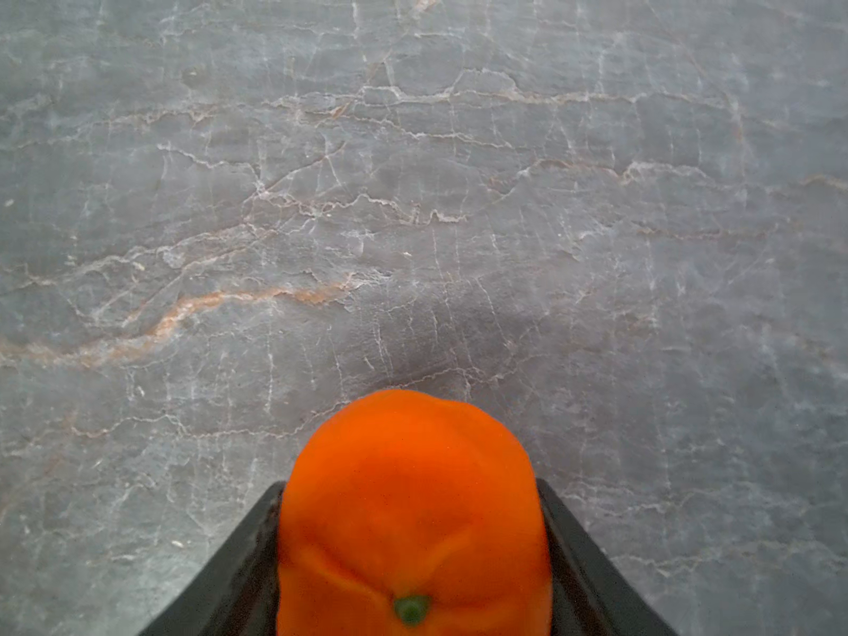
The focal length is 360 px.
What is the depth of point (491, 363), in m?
0.146
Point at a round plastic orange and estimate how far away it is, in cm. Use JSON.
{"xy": [412, 544], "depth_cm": 7.0}
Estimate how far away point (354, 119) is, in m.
0.175
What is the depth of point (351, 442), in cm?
8.0
